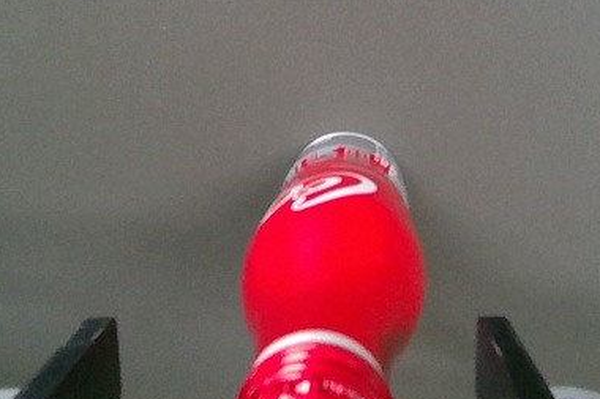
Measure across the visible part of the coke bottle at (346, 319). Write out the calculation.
Actual size ≈ 4.2 cm
Endpoints: (245, 311), (416, 326)
Size in pixels = √((416 − 245)² + (326 − 311)²) = 172 px
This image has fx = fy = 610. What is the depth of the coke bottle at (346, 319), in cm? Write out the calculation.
Depth = focal length × actual size ÷ size in pixels = 610 × 4.2 ÷ 172 = 14.9 cm
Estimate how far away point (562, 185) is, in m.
0.276
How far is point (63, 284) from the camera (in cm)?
28.7
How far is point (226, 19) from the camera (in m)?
0.269
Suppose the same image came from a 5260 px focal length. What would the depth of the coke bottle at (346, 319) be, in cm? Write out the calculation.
Depth = focal length × actual size ÷ size in pixels = 5260 × 4.2 ÷ 172 = 128.4 cm
